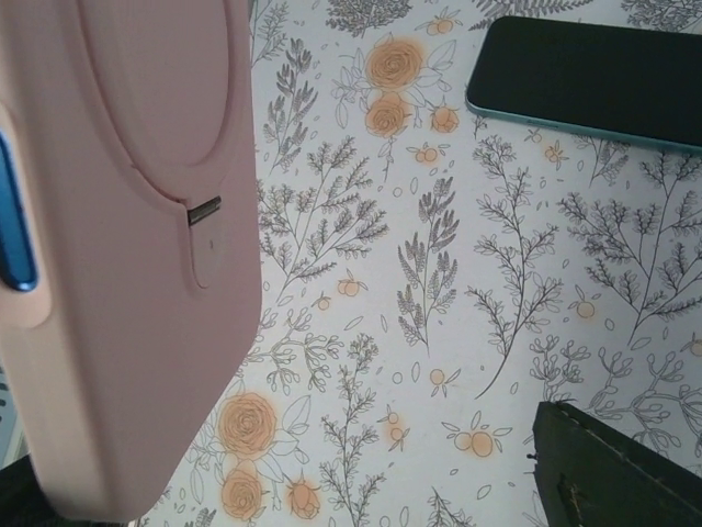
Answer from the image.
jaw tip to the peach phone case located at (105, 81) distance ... 74mm.
